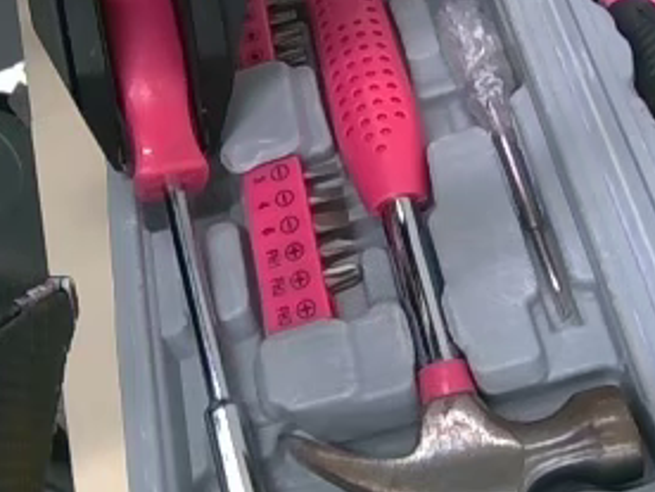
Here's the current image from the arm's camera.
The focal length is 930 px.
Prompt: Find out if point (252, 371) is farther than 10 centimeters from the camera
Write 1 for yes and 0 for no.
Response: 1

Prompt: Camera distance of point (32, 352)? Reply in plain English.
Response: That's 8.8 centimeters.

Prompt: how far between point (447, 93) and point (32, 352)
Reply in plain English.
Response: Looks like 17.2 centimeters.

Prompt: Is point (447, 93) in excess of 10 centimeters from the lens? Write 1 for yes and 0 for no.
Response: 1

Prompt: Depth to point (611, 32), please. Reply in plain English.
Response: It's about 23.1 centimeters away.

